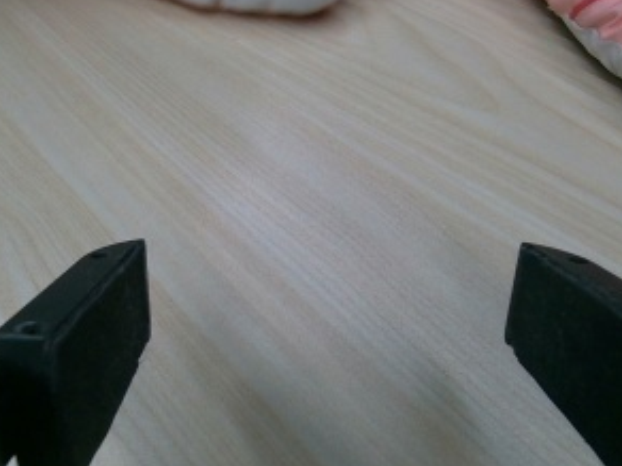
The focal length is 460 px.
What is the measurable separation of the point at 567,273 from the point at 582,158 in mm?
100

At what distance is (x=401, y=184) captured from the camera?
0.158 metres

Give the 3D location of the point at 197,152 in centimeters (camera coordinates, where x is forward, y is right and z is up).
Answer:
(16.6, -4.2, 2.9)

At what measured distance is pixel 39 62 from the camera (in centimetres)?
19.4

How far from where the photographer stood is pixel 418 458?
0.376 feet

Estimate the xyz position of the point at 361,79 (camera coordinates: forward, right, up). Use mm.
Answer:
(185, 20, 61)

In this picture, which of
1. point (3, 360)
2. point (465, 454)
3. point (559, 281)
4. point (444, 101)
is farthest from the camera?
point (444, 101)

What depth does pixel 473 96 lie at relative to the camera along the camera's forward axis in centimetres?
18.0

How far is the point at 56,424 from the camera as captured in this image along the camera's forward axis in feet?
0.198

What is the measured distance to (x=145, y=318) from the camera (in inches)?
3.60

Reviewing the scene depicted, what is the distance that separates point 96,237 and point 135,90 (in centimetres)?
7.0

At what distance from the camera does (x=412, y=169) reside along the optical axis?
162 mm

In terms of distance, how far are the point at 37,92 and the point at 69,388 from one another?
16.7cm

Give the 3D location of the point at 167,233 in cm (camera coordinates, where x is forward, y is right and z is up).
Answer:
(14.9, -4.7, 0.0)

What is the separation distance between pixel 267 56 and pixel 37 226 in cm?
11.2

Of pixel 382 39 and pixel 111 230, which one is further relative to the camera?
pixel 382 39

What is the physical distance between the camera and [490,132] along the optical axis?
0.558 feet

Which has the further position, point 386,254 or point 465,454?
point 386,254

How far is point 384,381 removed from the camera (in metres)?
0.124

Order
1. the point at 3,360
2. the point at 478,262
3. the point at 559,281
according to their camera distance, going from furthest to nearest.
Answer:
the point at 478,262 → the point at 559,281 → the point at 3,360

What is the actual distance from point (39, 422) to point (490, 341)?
0.363ft

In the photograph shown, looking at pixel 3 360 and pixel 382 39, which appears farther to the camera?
pixel 382 39

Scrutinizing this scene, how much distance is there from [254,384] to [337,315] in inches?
1.18
